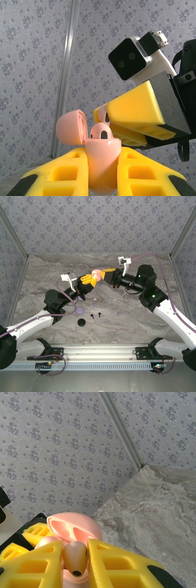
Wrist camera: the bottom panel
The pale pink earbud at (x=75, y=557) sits 80 mm from the camera.
